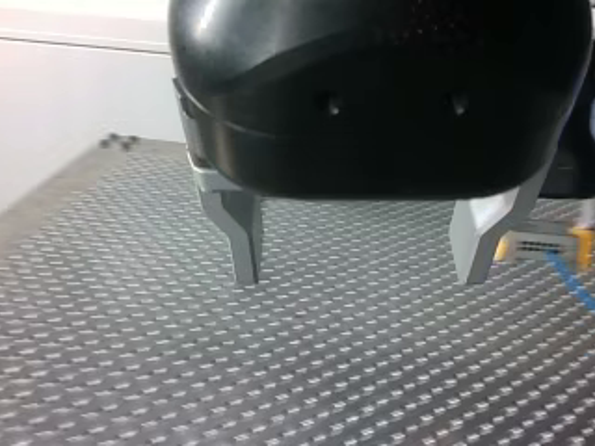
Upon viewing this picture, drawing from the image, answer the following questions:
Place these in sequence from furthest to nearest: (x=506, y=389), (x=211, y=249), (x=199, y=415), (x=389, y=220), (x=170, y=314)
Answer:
(x=389, y=220)
(x=211, y=249)
(x=170, y=314)
(x=506, y=389)
(x=199, y=415)

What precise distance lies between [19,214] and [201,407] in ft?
1.16

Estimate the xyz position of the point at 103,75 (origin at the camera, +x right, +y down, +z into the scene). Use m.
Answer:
(-0.418, -0.318, 1.251)

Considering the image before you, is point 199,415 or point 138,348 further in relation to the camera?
point 138,348

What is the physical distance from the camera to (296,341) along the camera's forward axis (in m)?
0.45

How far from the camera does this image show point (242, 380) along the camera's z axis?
0.41 m

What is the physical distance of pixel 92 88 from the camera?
50.13 inches

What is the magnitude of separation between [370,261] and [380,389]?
0.594 feet

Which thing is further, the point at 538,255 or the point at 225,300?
the point at 225,300

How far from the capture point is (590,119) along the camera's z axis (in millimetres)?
337

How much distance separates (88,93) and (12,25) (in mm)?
194

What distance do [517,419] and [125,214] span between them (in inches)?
17.42

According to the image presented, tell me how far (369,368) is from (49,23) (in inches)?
42.34

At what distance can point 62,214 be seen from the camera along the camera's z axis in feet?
2.03

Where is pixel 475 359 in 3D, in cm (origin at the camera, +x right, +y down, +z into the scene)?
(13.9, 10.7, 43.6)

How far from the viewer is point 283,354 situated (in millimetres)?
433

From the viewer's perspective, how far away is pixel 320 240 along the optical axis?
1.951 feet

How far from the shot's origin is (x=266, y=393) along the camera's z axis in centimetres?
39.4

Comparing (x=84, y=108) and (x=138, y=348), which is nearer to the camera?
(x=138, y=348)

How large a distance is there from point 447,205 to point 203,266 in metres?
0.32

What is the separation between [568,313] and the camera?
19.64 inches

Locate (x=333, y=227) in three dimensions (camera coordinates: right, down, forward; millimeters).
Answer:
(40, 5, 625)

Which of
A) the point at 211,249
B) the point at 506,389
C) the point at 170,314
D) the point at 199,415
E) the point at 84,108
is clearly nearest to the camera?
the point at 199,415
